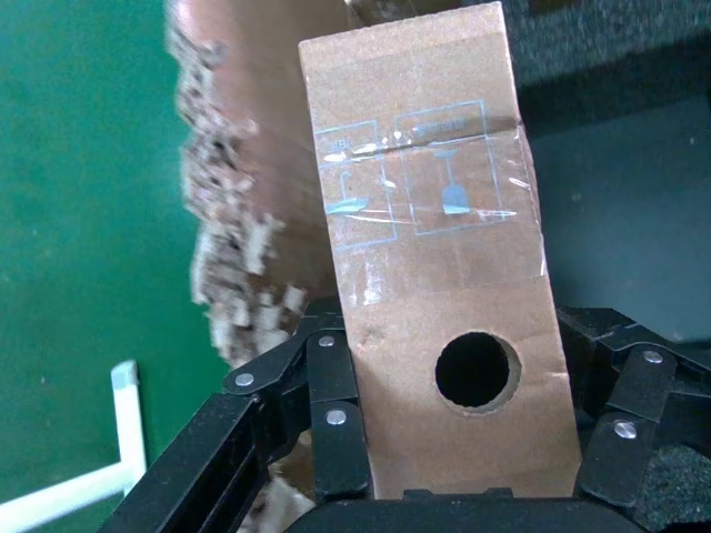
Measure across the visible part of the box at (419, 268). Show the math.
Physical size ≈ 5.2 cm
Edge pixels: (338, 282), (542, 247)
Apparent size = √((542 − 338)² + (282 − 247)²) = 207 px
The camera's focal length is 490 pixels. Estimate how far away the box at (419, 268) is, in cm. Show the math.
Distance = focal length × physical size / apparent size = 490 × 5.2 / 207 = 12.3 cm
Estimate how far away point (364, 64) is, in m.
0.123
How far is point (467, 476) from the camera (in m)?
0.121
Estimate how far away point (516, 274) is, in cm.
12.0
